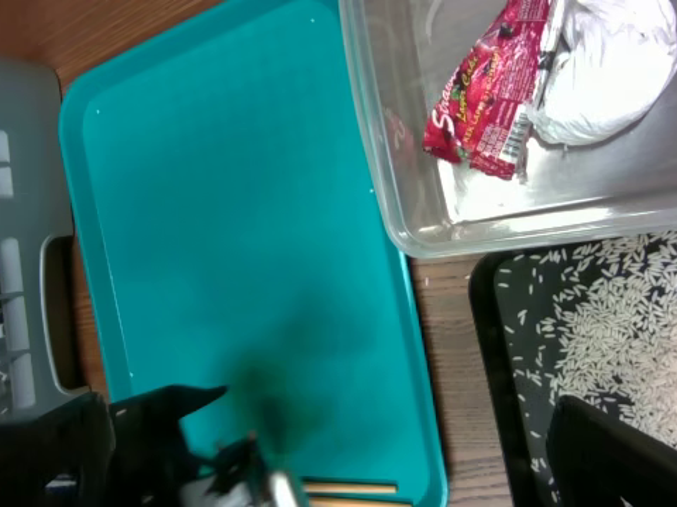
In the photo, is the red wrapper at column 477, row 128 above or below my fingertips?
Above
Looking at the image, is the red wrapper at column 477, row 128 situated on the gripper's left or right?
right
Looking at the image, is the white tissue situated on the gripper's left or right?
right
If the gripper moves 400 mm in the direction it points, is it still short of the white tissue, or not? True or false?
False
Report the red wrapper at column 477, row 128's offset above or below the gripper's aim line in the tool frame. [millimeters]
25 up
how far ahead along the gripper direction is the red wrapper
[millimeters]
206
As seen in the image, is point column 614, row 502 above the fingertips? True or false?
False
